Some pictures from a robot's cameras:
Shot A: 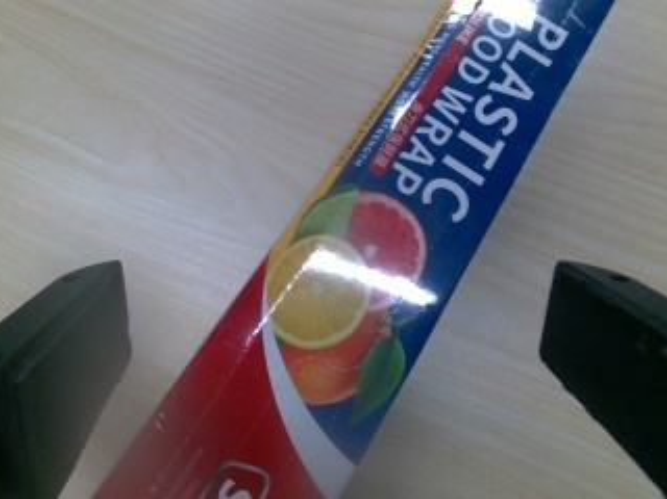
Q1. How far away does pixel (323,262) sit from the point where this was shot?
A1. 113 mm.

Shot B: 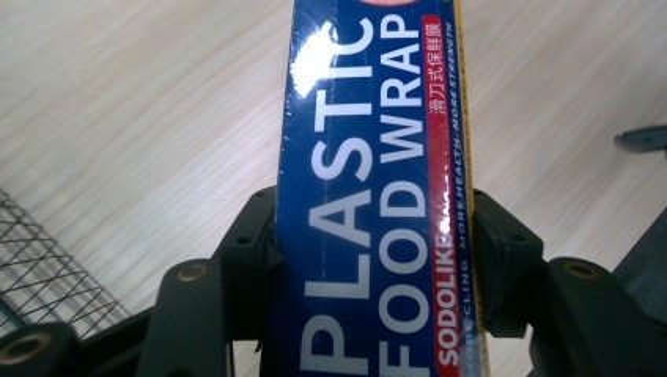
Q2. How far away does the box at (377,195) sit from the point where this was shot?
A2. 83 mm.

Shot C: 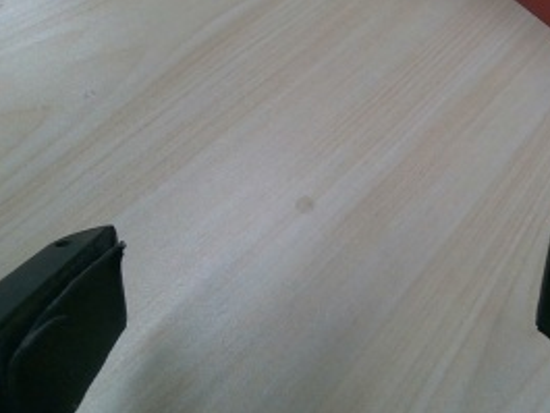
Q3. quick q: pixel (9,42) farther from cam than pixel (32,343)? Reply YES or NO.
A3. YES.

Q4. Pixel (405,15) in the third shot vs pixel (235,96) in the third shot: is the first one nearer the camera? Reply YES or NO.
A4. NO.

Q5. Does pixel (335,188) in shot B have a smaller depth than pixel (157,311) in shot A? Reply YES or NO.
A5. YES.

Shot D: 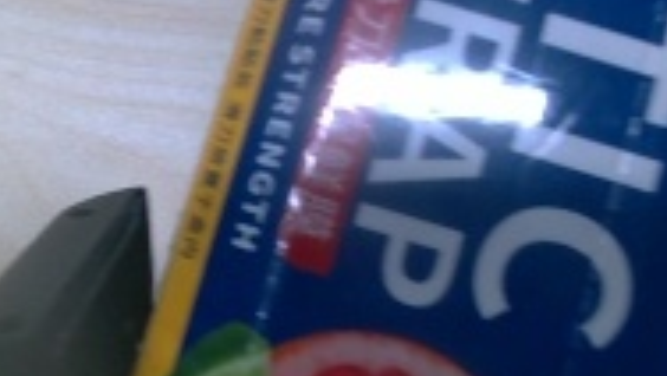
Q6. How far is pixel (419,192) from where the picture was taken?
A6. 83 mm.

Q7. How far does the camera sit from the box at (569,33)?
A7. 80 mm.

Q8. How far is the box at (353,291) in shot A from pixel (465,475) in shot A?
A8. 98 mm.

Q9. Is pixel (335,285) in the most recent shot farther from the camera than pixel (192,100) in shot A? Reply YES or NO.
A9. NO.

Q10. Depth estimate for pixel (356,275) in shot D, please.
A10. 82 mm.

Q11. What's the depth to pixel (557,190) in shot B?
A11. 303 mm.

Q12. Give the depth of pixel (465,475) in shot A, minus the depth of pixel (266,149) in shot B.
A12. -104 mm.

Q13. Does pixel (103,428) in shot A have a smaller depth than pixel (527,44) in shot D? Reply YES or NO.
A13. NO.

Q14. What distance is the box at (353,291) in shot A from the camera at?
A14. 112 mm.

